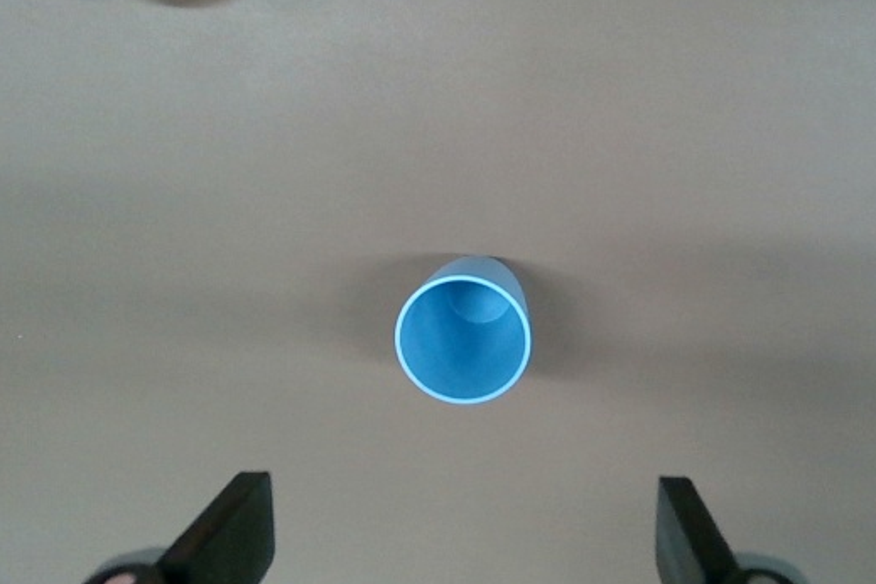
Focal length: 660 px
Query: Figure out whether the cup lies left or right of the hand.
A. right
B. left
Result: B. left
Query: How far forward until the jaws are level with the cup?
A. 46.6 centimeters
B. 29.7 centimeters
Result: B. 29.7 centimeters
